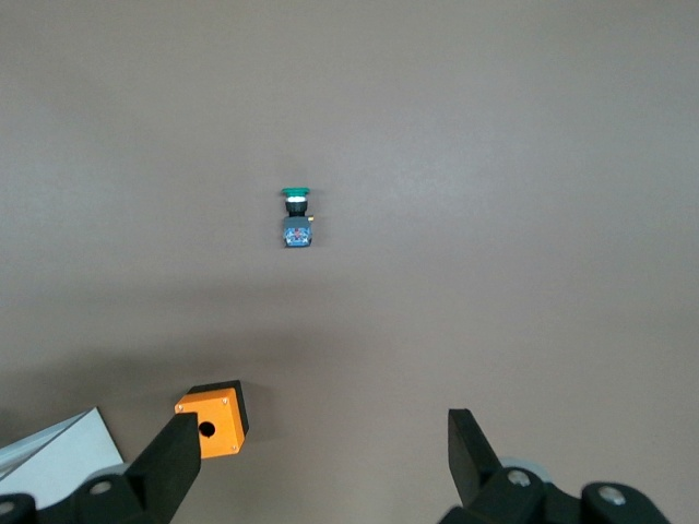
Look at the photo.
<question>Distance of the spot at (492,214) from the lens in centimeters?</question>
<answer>59 cm.</answer>
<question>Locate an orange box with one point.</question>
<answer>(215,418)</answer>
